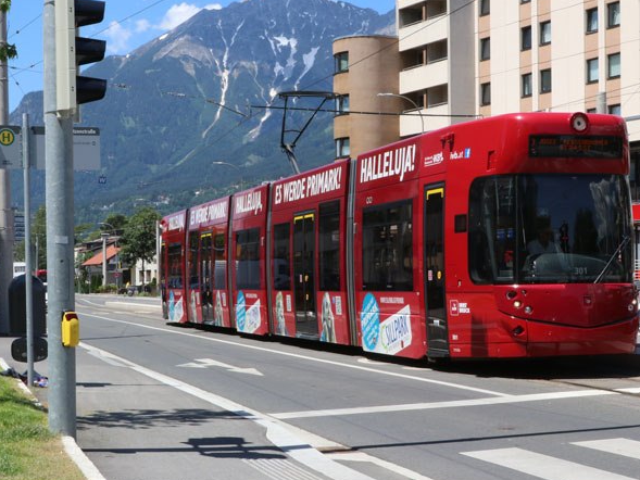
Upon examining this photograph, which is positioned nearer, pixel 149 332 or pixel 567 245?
pixel 567 245

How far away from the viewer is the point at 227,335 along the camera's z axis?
3057 cm

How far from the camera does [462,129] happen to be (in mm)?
15951

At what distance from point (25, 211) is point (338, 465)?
587cm

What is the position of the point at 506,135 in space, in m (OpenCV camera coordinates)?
(2.53, -1.42, 15.24)

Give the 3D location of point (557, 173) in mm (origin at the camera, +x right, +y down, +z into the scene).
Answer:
(3250, -913, 15390)

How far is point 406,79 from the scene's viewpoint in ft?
218

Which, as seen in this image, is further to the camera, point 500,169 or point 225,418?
point 500,169

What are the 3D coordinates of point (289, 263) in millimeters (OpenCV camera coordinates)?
(-629, 483, 23363)

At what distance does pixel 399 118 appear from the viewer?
67.3 metres

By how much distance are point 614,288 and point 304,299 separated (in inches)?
334

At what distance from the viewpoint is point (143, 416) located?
39.9 ft

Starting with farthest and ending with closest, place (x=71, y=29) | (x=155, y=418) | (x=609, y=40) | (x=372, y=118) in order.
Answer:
(x=372, y=118) → (x=609, y=40) → (x=155, y=418) → (x=71, y=29)

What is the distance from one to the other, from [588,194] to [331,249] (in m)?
6.46

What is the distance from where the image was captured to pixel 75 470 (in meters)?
7.97

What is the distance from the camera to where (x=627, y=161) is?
52.5 ft

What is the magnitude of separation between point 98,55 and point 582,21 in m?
49.5

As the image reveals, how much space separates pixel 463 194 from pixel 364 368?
375 centimetres

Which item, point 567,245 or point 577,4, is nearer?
point 567,245

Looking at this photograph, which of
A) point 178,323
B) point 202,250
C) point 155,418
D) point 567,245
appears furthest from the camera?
point 178,323

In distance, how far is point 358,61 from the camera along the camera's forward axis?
6682 cm

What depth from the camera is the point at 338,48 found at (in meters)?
68.2

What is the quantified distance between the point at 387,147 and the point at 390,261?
2036 millimetres
